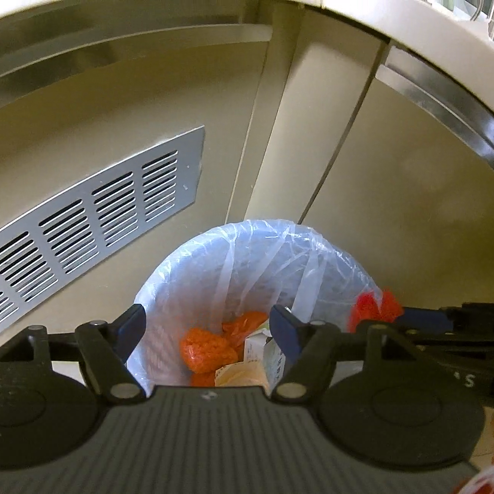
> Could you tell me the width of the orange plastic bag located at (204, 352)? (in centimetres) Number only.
5.6
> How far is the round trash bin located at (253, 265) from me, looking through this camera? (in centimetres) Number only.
30.3
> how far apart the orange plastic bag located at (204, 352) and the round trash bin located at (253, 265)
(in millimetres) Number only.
112
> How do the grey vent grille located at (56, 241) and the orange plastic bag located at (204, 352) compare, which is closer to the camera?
grey vent grille
